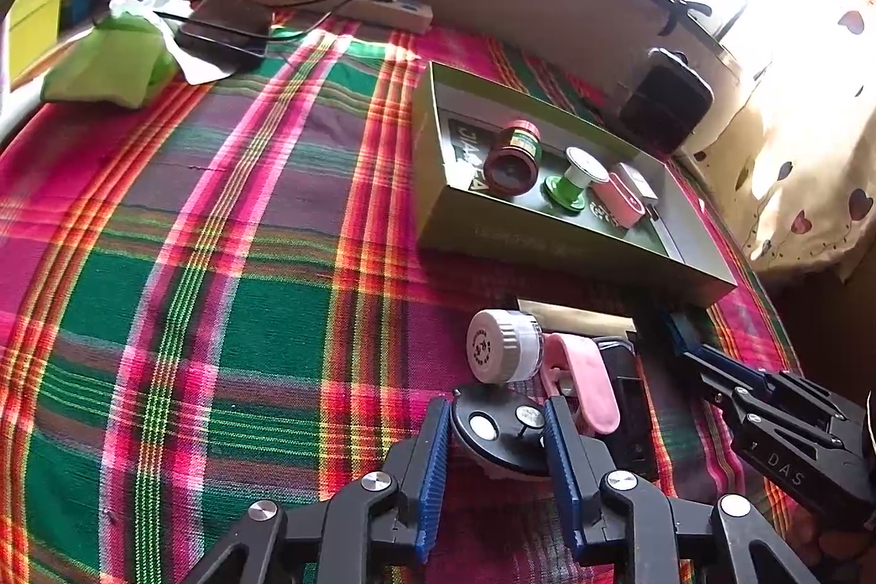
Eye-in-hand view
After a top-bottom mirror of this image, would the pink clip sit in the left or right half? Return JSON.
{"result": "right"}
Someone facing the camera is told to glance toward the pink clip. With 12 o'clock straight ahead, should they glance nearer 9 o'clock or 3 o'clock? Return JSON.
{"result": "9 o'clock"}
